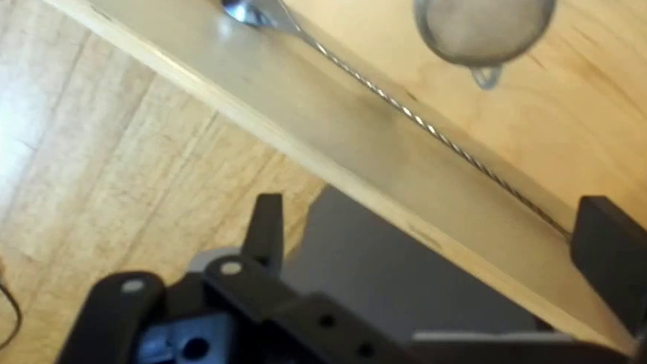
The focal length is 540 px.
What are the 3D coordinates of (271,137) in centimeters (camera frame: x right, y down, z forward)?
(-2.6, -2.2, 26.6)

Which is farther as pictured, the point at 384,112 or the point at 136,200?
the point at 136,200

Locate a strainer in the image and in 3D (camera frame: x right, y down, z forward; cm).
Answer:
[486, 1], at (9.2, -10.1, 29.9)

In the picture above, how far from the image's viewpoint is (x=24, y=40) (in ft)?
3.34

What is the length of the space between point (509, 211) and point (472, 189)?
33mm

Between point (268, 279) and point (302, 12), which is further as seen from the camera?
point (302, 12)

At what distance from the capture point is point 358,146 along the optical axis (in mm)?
296

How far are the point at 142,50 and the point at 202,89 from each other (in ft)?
0.11

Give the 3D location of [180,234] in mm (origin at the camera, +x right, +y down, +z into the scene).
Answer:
(-329, 119, 1256)

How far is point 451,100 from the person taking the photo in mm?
339

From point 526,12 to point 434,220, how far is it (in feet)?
0.42

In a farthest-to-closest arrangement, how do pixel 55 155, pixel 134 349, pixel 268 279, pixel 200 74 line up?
pixel 55 155 → pixel 200 74 → pixel 268 279 → pixel 134 349

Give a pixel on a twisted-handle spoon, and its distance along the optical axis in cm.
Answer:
(395, 100), 34.1 cm

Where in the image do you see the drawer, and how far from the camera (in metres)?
(292,142), 0.266 metres

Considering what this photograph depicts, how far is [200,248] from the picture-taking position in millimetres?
1273

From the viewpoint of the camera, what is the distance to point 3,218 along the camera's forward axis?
1283mm

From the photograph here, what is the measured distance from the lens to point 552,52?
1.034ft

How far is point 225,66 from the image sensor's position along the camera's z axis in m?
0.27

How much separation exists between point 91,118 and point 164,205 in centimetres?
24.5

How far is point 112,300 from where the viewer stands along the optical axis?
4.11 inches
